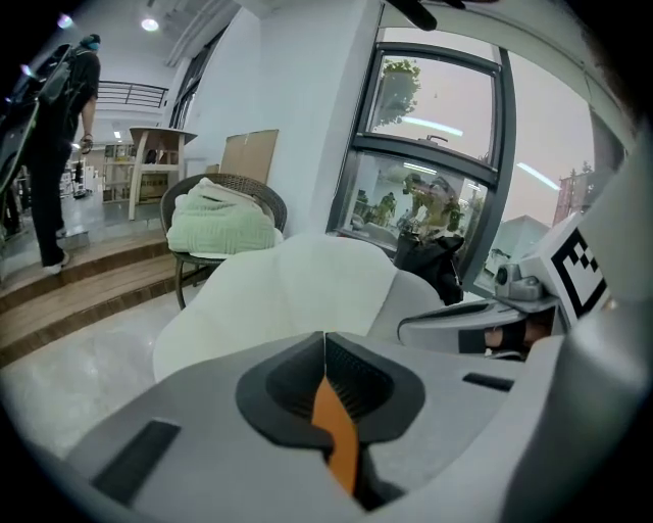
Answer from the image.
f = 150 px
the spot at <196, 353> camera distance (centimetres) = 23.7
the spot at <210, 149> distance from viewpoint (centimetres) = 110.4
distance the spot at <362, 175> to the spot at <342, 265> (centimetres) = 83.8
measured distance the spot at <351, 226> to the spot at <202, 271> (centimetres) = 103.4
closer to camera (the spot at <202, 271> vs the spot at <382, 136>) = spot at <202, 271>
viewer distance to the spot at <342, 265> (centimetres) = 53.9
